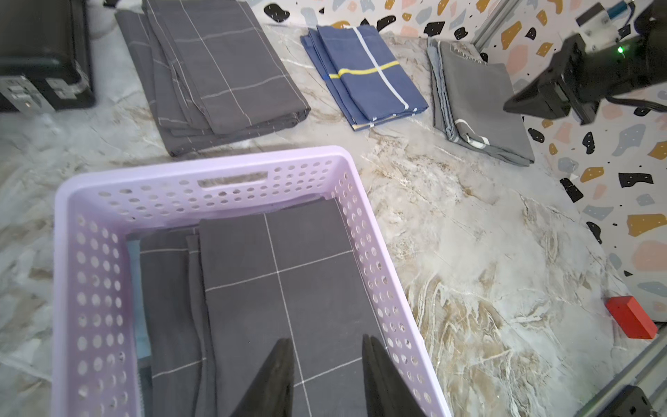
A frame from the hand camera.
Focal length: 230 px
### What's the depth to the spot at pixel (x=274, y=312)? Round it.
21 cm

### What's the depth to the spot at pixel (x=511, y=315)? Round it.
35 cm

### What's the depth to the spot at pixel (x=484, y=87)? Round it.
52 cm

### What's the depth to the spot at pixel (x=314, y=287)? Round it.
23 cm

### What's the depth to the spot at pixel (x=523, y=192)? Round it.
46 cm

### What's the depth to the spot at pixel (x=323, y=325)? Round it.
22 cm

